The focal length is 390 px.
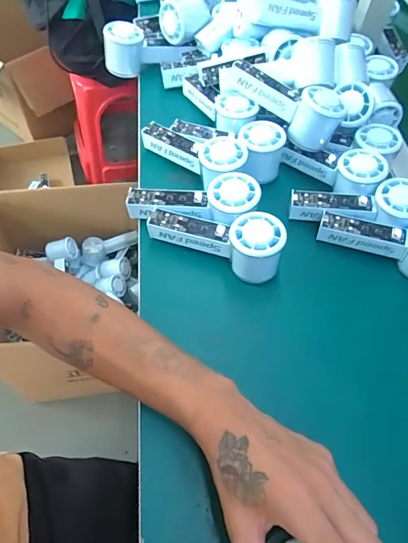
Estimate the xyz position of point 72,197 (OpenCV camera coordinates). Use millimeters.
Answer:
(-313, -176, 944)

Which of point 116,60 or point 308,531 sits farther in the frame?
point 116,60

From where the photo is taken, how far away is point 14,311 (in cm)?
35.1

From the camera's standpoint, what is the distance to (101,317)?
353mm

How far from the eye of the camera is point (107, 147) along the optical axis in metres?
1.62

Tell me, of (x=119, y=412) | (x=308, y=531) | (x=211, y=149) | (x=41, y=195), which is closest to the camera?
(x=308, y=531)

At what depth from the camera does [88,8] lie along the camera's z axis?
94.1 cm

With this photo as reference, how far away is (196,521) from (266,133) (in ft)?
1.34

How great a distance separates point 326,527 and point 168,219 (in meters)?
0.32

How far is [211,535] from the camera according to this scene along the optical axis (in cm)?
31.2

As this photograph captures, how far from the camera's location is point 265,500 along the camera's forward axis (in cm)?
26.0

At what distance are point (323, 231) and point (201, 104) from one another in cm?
26.9

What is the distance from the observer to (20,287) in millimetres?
351

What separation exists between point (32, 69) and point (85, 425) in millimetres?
1149

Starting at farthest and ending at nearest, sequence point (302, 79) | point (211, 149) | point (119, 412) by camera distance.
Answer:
1. point (119, 412)
2. point (302, 79)
3. point (211, 149)

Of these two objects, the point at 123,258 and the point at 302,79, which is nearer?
the point at 302,79

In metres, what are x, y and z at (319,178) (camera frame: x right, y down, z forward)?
(0.150, -0.121, 0.511)

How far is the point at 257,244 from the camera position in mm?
391

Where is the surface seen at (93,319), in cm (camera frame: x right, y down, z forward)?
(-9.7, 4.3, 34.8)

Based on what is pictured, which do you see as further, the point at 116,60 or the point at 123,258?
the point at 123,258

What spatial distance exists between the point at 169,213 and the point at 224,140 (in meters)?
0.12

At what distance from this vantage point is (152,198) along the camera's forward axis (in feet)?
1.50

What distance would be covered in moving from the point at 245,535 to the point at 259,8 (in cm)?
61.3
